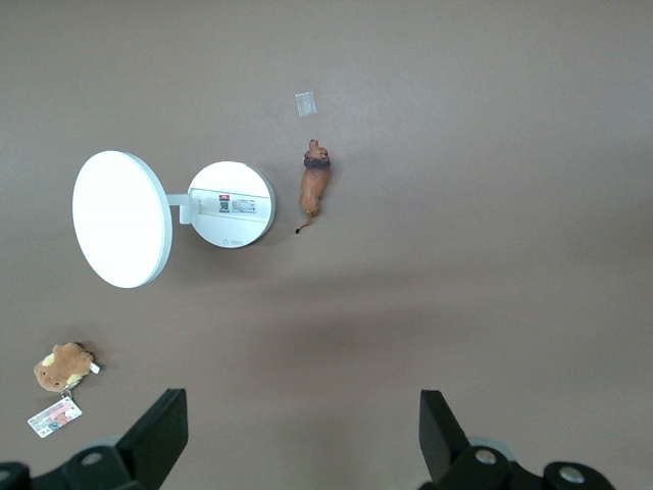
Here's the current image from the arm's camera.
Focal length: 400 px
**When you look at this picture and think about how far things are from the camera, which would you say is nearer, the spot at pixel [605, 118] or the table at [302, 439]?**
the spot at pixel [605, 118]

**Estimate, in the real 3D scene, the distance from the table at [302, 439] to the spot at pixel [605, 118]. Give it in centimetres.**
63.7 centimetres

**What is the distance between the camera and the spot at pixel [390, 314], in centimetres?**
58.3 centimetres

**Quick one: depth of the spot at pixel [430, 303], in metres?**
0.577 metres

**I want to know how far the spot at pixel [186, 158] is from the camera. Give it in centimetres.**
55.9 centimetres

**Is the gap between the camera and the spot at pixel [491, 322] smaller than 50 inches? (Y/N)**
Y

